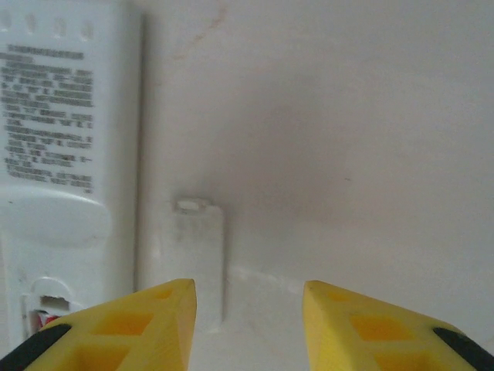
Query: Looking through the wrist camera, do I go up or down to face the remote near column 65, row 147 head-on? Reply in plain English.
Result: Move the hand up.
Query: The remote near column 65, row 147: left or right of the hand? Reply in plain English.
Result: Easy: left.
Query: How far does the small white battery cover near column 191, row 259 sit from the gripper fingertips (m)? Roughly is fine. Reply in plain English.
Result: 0.04 m from the fingertips.
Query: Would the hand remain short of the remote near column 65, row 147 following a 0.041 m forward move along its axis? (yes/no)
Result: No
